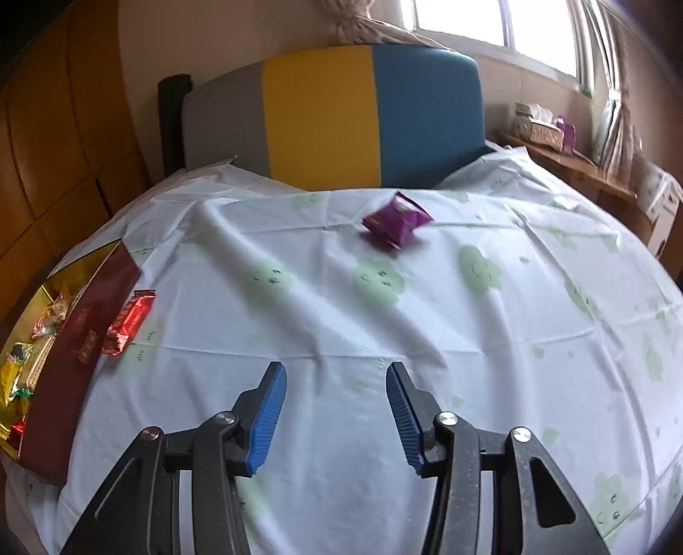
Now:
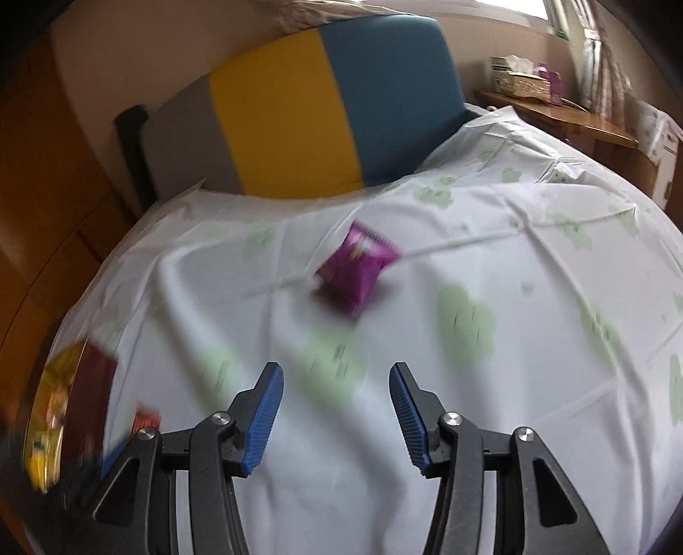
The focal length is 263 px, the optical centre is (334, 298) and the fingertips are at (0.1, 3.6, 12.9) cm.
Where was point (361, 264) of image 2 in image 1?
[403, 218]
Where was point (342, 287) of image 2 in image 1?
[386, 232]
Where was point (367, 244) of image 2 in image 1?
[409, 205]
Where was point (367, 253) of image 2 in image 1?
[411, 209]
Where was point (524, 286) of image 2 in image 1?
[522, 258]
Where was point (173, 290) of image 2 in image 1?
[218, 221]
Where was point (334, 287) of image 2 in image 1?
[379, 231]
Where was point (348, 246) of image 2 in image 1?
[396, 203]
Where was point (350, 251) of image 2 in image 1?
[398, 205]
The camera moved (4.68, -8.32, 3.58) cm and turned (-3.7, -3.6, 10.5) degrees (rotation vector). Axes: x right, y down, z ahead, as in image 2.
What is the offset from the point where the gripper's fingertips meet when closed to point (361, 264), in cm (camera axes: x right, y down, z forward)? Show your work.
Same point in image 1: (403, 218)
Lens distortion: too large to triangulate
Depth ≈ 19.9 cm
Right of the camera = (x - centre x) × depth / focal length = (361 - 334) × 19.9 / 263 = 2.0 cm
Down from the camera = (y - centre y) × depth / focal length = (264 - 298) × 19.9 / 263 = -2.6 cm
Offset = (right, down, depth) - fingertips = (2.0, -2.6, 19.9) - (0.1, 3.6, 12.9) = (1.9, -6.2, 7.0) cm
Is that point where the fingertips would close? no
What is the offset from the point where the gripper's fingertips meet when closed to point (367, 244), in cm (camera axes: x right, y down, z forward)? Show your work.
Same point in image 1: (409, 205)
Lens distortion: too large to triangulate
Depth ≈ 20.5 cm
Right of the camera = (x - centre x) × depth / focal length = (367 - 334) × 20.5 / 263 = 2.6 cm
Down from the camera = (y - centre y) × depth / focal length = (244 - 298) × 20.5 / 263 = -4.2 cm
Offset = (right, down, depth) - fingertips = (2.6, -4.2, 20.5) - (0.1, 3.6, 12.9) = (2.5, -7.8, 7.6) cm
Is that point where the fingertips would close? no
